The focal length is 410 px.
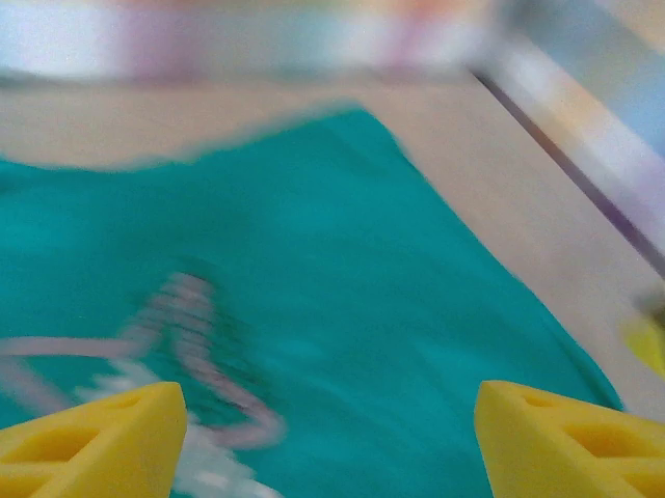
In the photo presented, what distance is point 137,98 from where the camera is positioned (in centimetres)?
41.9

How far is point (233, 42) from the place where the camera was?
0.444 metres

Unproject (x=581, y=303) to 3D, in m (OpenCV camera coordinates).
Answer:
(0.285, 0.059, 0.453)

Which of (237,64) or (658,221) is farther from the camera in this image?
(658,221)

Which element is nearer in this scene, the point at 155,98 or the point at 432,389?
the point at 432,389

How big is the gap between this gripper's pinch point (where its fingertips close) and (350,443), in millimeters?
218

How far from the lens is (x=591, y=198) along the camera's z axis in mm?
646

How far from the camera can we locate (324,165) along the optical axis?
442mm

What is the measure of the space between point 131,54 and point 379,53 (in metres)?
0.323

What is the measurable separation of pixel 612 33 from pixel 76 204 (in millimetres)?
716

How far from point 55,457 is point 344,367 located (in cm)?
26.0

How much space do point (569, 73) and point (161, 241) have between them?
2.165 ft

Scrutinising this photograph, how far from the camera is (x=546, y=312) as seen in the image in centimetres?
41.8

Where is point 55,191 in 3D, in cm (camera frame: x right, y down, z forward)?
(-21.7, -4.7, 32.4)

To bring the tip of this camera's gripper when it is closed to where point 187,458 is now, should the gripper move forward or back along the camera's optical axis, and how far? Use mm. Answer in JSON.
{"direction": "forward", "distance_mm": 161}

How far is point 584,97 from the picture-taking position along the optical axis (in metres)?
0.628

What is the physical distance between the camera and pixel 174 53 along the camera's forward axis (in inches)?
16.59

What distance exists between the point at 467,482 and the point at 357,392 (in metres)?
0.102

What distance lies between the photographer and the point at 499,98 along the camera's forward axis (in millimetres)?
706

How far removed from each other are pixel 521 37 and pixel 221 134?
0.540 m

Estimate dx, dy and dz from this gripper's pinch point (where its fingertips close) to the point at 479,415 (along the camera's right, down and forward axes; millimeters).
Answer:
(34, 2, -1)

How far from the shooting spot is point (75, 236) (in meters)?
0.309

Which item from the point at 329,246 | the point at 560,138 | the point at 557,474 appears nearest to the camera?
the point at 557,474

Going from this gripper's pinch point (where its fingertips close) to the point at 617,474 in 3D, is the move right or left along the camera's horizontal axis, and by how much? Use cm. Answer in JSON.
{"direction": "right", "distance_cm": 4.0}

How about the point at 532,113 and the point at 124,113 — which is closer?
the point at 124,113

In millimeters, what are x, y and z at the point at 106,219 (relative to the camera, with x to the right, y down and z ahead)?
(-177, -25, 326)

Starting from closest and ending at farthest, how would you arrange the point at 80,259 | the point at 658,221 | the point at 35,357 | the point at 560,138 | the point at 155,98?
the point at 35,357
the point at 80,259
the point at 155,98
the point at 658,221
the point at 560,138
